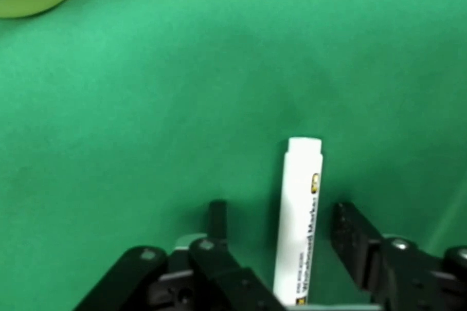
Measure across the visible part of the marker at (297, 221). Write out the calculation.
Physical size ~ 1.5 cm
Edge pixels: (278, 220), (315, 223)
Size in the image = sqrt((315 - 278)**2 + (223 - 220)**2) = 37 px
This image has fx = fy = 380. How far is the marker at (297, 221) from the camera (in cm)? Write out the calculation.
Distance = focal length * physical size / size in the image = 380 * 1.5 / 37 = 15.4 cm
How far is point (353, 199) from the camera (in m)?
0.16
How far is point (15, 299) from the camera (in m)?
0.17
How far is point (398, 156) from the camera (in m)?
0.16
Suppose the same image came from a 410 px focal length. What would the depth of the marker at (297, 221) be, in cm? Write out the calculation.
Distance = focal length * physical size / size in the image = 410 * 1.5 / 37 = 16.6 cm
